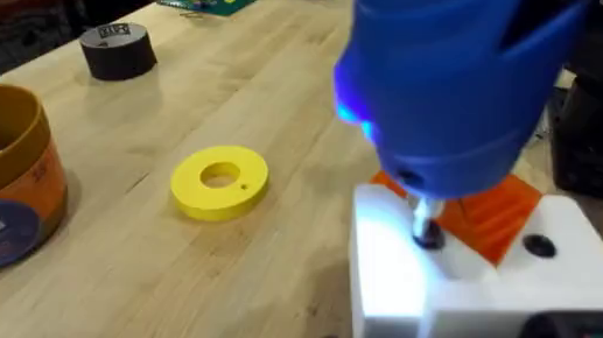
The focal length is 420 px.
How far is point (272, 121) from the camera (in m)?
0.501
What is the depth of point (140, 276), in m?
0.329
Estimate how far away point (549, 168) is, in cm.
44.5
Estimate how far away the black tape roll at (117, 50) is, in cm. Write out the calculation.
True size ≈ 8.2 cm
Edges: (87, 60), (149, 42)
Apparent size = √((149 − 87)² + (60 − 42)²) = 65 px
Depth = focal length × true size / apparent size = 420 × 8.2 / 65 = 53.0 cm
